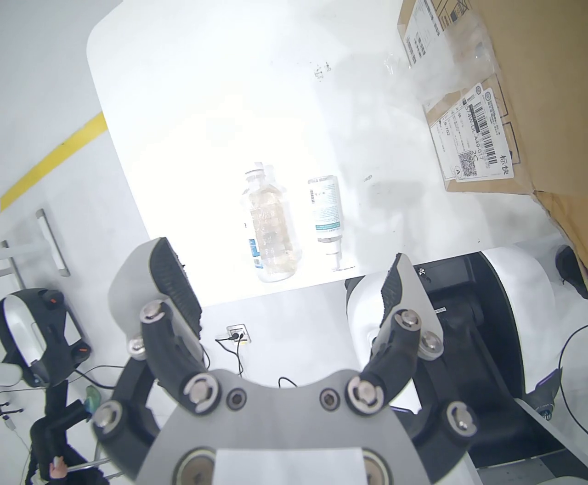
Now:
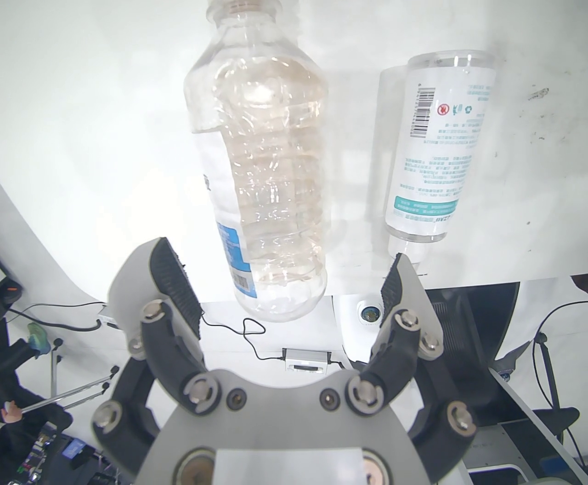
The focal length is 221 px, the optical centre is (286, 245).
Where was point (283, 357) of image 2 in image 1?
hidden
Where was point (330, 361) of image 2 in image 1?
hidden
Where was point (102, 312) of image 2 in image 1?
hidden
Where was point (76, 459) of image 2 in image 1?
out of view
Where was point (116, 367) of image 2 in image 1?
hidden
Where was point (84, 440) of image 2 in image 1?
out of view
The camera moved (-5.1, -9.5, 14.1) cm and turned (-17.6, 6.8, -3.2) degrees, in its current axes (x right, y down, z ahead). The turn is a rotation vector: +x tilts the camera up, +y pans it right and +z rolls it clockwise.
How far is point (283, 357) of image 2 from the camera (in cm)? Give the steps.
Match in image 1: hidden, so can't triangulate
Depth ~ 131.5 cm
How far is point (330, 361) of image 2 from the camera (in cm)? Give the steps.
Match in image 1: hidden, so can't triangulate
Depth ~ 128.5 cm
